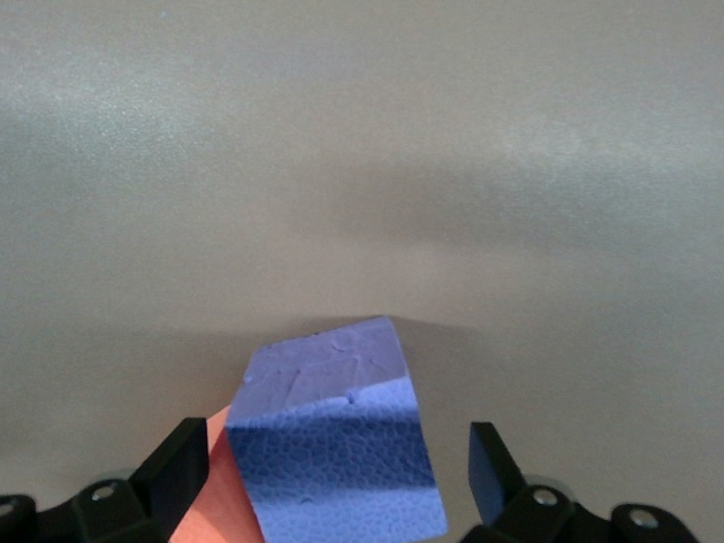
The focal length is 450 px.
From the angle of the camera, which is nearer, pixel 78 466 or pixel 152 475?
pixel 152 475

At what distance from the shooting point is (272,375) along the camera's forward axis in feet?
0.52

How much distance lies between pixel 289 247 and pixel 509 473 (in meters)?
0.11

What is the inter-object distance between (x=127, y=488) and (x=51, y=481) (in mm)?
135

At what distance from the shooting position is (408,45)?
0.545 feet

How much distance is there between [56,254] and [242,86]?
0.10 m

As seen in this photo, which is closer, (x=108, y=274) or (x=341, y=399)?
(x=341, y=399)

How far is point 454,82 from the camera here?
170 mm

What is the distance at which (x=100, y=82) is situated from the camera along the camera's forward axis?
0.17m

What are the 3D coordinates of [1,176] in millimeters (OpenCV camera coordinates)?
(-138, -36, 172)

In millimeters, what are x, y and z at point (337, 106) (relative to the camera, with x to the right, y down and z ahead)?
(-9, -63, 170)

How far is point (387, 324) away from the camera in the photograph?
0.590 ft

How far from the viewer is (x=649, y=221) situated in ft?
0.60

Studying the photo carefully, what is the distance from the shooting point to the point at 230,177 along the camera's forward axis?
0.17m

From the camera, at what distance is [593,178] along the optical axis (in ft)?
0.59

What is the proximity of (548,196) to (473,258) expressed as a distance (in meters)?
0.04

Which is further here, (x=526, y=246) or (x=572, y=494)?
(x=572, y=494)
